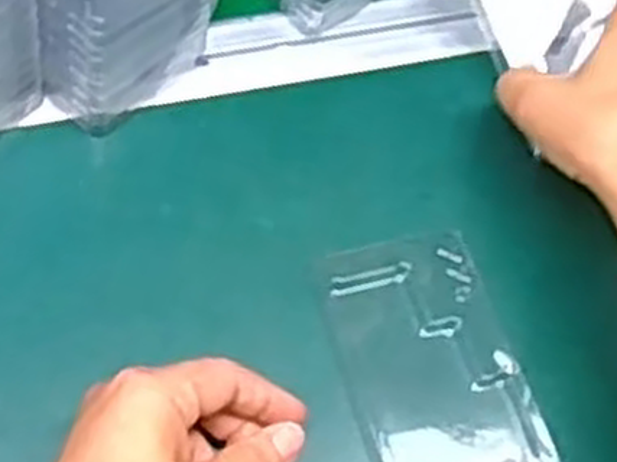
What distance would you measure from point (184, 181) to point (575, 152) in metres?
0.17

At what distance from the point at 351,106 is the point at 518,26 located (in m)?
0.09

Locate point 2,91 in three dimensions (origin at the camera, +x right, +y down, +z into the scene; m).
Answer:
(-0.140, -0.063, 0.492)

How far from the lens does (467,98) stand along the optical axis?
1.789 ft

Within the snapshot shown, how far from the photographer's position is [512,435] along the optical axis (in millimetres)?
487

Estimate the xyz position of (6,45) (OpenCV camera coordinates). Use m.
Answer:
(-0.132, -0.081, 0.469)

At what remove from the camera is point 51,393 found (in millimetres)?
462

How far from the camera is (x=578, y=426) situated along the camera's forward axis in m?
0.49

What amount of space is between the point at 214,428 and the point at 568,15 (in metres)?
0.27

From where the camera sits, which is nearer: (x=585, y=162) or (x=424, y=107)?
(x=585, y=162)

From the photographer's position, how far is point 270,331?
491 millimetres

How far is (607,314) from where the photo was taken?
50.3 centimetres

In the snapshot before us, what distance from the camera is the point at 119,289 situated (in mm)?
484

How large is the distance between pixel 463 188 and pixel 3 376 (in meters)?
0.23

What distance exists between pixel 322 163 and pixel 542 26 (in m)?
0.13

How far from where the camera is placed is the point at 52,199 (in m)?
0.50

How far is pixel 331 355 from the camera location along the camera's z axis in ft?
1.61

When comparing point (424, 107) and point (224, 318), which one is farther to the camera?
point (424, 107)

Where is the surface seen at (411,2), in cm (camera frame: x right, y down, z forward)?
(5.3, -12.0, 58.6)

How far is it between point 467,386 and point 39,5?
0.812ft
